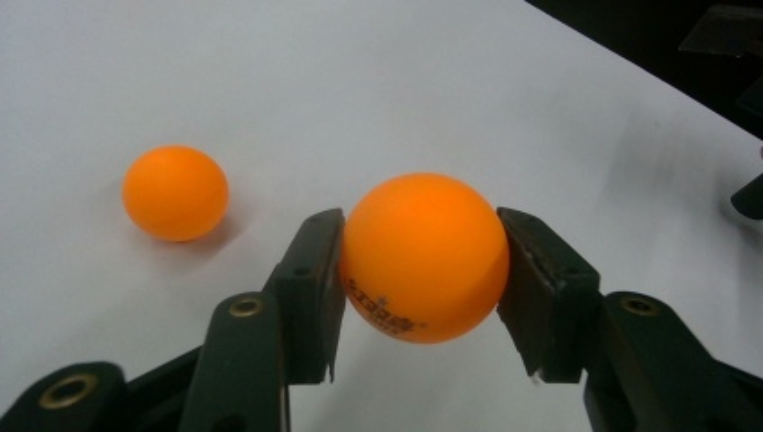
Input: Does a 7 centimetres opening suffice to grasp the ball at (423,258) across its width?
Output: yes
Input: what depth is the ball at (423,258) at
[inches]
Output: 2.6
